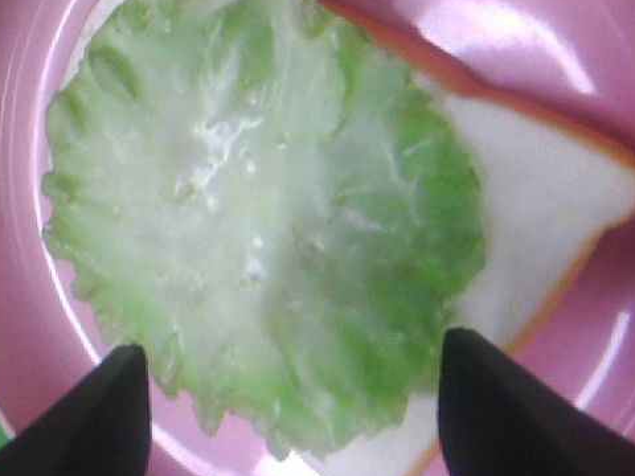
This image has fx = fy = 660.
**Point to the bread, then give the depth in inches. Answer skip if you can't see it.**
[547, 192], 5.2 inches

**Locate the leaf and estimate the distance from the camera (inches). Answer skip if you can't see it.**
[257, 198], 6.0 inches

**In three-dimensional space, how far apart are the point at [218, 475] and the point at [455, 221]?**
Close to 4.5 inches.

